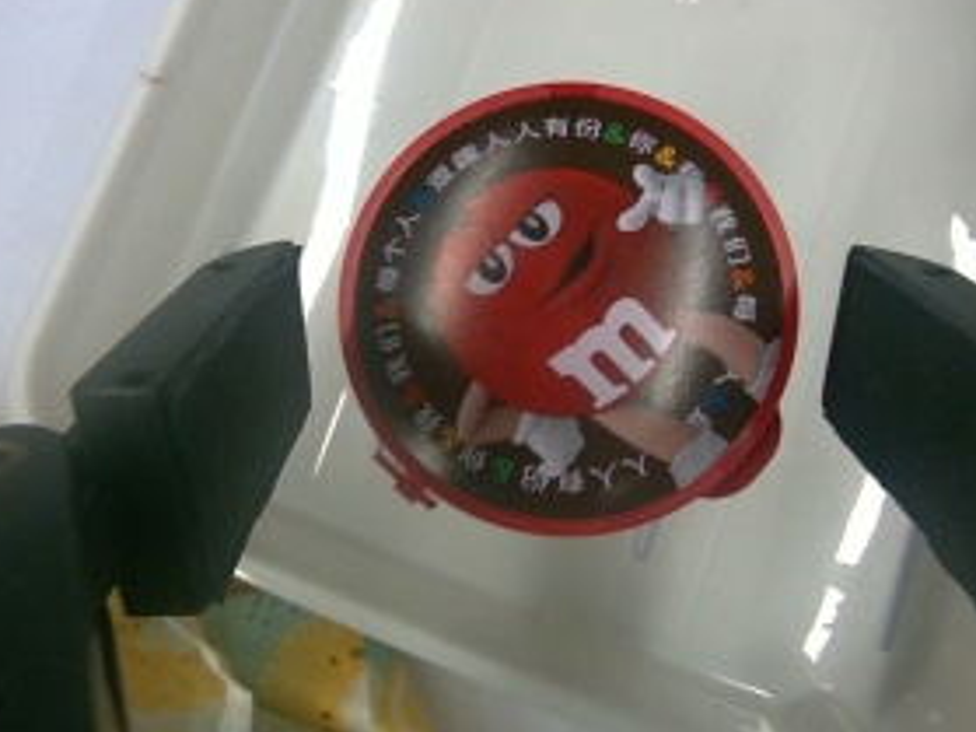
10 cm wide hole, the round red candy tin @ [571, 274] pass or not
Return JSON. -> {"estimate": true}
Depth of the round red candy tin @ [571, 274] from the viewer, in centimetres? No need to be exact. Return JSON. -> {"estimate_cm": 10}
I'd like the distance from the camera to the white plastic tray @ [953, 57]. (in centimetres) No need to be exact. Return JSON. -> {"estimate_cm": 18}
